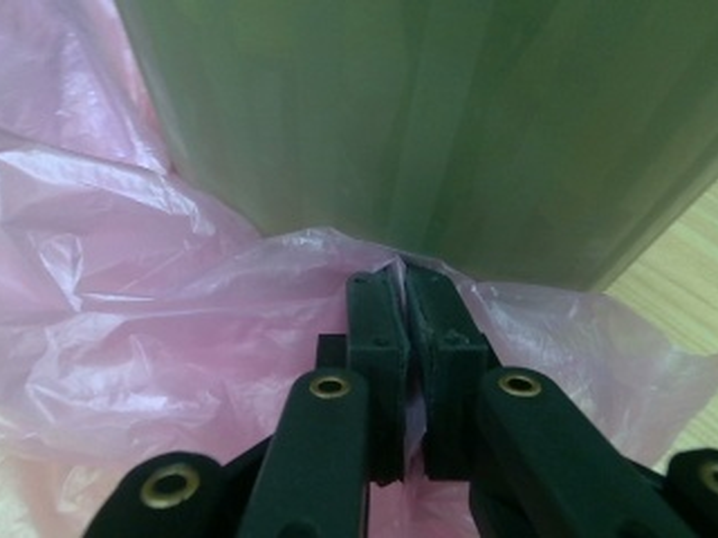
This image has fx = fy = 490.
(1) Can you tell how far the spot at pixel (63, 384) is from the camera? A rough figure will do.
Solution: Maybe 0.10 m.
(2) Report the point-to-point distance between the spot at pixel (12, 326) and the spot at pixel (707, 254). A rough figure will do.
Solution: Estimated: 0.23 m.
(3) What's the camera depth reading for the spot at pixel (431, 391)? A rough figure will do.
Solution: About 0.08 m from the camera.
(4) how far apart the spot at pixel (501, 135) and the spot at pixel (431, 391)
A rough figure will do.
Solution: It comes to 0.05 m.
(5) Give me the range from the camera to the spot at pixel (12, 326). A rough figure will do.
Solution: Approximately 0.12 m.
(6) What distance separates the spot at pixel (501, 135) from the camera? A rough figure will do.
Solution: The depth is 0.10 m.
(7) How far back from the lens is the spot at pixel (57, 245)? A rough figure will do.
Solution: Its depth is about 0.14 m.
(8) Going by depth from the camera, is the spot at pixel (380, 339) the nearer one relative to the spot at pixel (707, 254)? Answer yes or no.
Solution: Yes.
